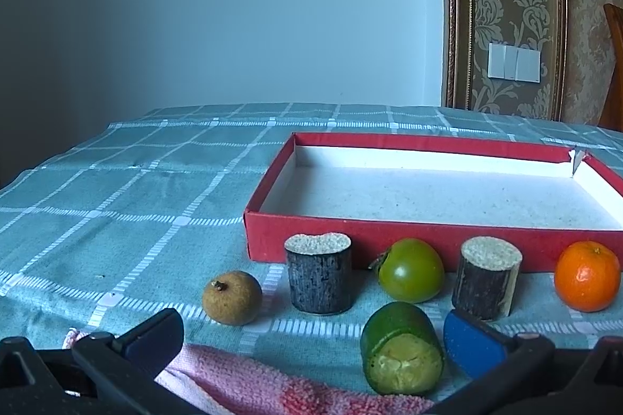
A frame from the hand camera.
Compared with 65 millimeters, is the green tomato near (409, 271) narrower? (Y/N)
Answer:
Y
Down or up in the picture: which way must the green tomato near (409, 271) go to end up at the shallow red box near (380, 189)?
Answer:
up
Picture the camera frozen in place: which way must the green tomato near (409, 271) move to reach the horizontal centre of the image?
Answer:
left
Does sliding the shallow red box near (380, 189) across to the green tomato near (409, 271) bring it closer to the camera or take it farther from the camera?
Answer:
closer
